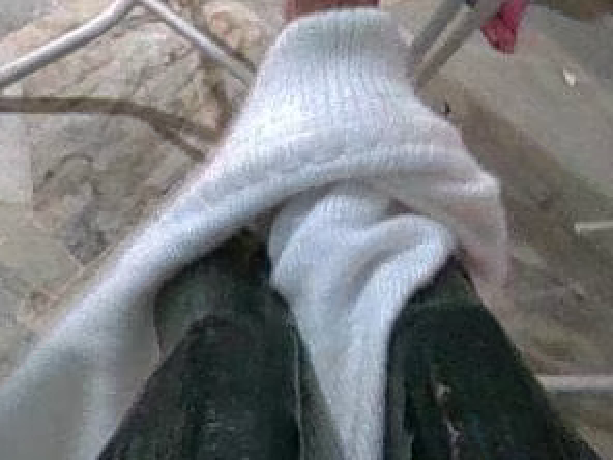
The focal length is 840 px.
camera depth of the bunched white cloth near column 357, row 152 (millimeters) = 84
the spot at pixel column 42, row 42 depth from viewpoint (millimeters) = 1123
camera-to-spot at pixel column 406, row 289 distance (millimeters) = 78
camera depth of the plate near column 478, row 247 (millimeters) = Not in frame.
